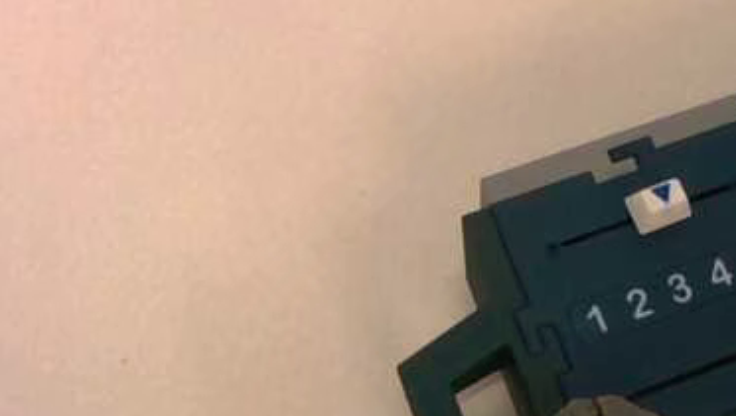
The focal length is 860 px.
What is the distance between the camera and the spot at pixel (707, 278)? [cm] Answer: 26.8
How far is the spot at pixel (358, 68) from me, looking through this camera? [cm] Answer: 40.8
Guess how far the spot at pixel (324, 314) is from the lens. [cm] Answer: 36.8
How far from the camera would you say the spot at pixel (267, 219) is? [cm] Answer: 38.7
